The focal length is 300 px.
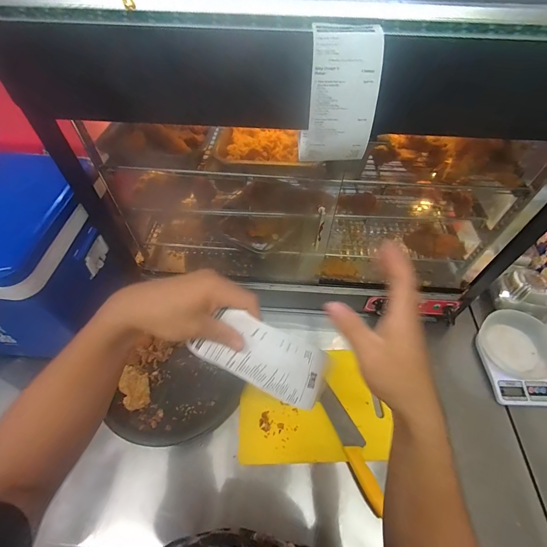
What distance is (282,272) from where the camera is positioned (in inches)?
31.09

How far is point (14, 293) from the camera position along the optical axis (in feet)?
1.57

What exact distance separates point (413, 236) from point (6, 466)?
868 millimetres

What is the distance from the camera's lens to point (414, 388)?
0.885 feet

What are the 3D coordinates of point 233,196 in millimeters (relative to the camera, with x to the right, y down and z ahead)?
(-110, -210, 815)

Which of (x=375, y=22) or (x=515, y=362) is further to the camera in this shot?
(x=515, y=362)

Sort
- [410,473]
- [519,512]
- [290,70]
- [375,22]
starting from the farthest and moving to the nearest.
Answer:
[519,512]
[290,70]
[375,22]
[410,473]

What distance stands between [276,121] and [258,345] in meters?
0.31

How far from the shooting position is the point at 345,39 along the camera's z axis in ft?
1.09

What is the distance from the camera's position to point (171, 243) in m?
0.82

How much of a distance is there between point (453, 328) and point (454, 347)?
5.3 cm

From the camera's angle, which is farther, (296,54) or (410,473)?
(296,54)

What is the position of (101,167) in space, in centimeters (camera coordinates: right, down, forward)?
(-33.1, -20.4, 57.4)

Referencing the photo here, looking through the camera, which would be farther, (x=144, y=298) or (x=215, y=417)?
(x=215, y=417)

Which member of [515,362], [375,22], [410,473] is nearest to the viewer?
[410,473]

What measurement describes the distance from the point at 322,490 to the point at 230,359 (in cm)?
59.5

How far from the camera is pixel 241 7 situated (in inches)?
13.69

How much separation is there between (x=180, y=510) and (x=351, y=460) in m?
0.45

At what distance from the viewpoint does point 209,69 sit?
0.40 metres

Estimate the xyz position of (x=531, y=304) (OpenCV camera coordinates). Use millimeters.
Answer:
(717, 87, 827)

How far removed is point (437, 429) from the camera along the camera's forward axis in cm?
26.3

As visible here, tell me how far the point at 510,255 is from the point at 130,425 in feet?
2.84

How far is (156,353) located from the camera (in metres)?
0.73
